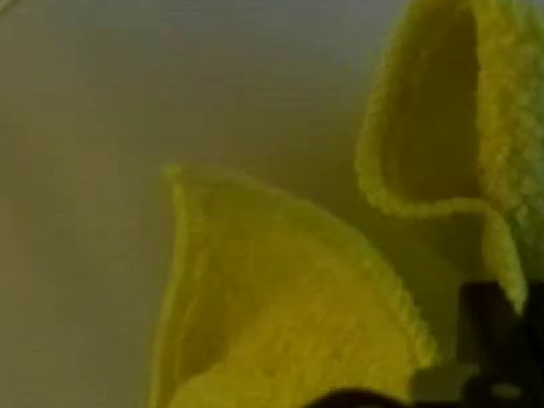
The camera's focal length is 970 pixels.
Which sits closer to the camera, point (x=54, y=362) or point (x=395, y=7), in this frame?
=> point (x=395, y=7)
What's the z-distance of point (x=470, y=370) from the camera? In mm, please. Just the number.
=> 142
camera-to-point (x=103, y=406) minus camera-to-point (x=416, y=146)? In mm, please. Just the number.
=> 72
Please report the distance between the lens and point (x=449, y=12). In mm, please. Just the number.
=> 177
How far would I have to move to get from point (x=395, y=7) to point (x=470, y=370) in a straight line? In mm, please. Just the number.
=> 98
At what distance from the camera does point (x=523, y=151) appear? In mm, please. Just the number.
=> 169
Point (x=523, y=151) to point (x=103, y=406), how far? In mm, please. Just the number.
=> 142
